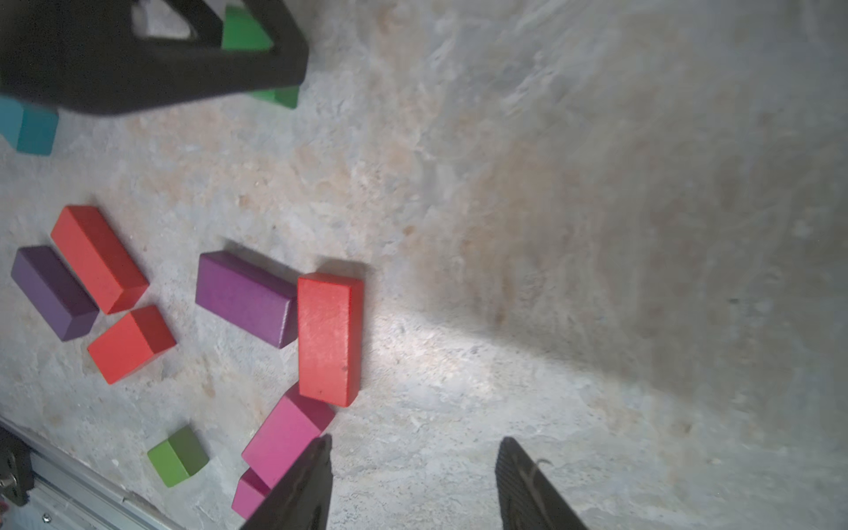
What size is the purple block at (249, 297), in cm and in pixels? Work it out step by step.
Real size ~ 6.2 cm
Endpoints: (197, 272), (296, 321)
Apparent size = sqrt((296 - 197)**2 + (321 - 272)**2) = 110 px
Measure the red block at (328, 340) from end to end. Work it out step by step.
Real size ~ 6.3 cm
Endpoints: (326, 402), (331, 274)
Apparent size = sqrt((331 - 326)**2 + (402 - 274)**2) = 128 px
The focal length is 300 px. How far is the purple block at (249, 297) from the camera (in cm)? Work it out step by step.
Depth = focal length * real size / apparent size = 300 * 6.2 / 110 = 16.9 cm
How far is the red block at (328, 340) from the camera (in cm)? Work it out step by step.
Depth = focal length * real size / apparent size = 300 * 6.3 / 128 = 14.8 cm
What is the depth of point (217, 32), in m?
0.124
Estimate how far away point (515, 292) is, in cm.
13.0
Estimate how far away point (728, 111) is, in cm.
9.9
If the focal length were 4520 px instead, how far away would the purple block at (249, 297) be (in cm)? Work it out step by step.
Depth = focal length * real size / apparent size = 4520 * 6.2 / 110 = 254.8 cm
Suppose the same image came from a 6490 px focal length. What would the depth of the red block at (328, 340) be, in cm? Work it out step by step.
Depth = focal length * real size / apparent size = 6490 * 6.3 / 128 = 319.4 cm
